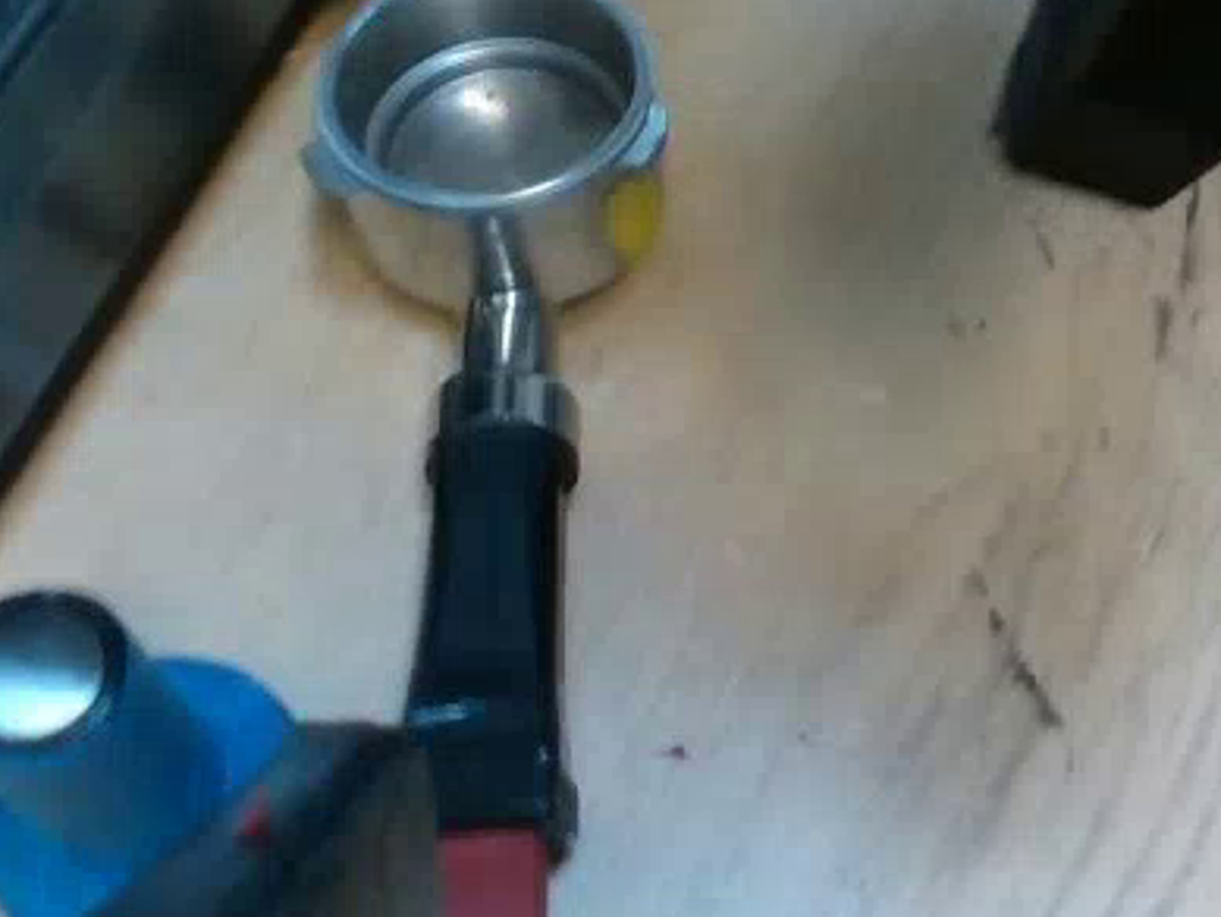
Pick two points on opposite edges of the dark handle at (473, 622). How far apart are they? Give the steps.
True size: about 2.2 cm
Opposite edges: (422, 622), (560, 623)
Apparent size = sqrt((560 - 422)^2 + (623 - 622)^2) = 138 px
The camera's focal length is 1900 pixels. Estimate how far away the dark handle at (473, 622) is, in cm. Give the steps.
Depth = focal length * true size / apparent size = 1900 * 2.2 / 138 = 30.3 cm
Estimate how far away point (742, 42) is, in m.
0.392
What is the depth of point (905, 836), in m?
0.316
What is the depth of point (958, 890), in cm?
31.3
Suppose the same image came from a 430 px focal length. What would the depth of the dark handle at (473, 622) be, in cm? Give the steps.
Depth = focal length * true size / apparent size = 430 * 2.2 / 138 = 6.9 cm
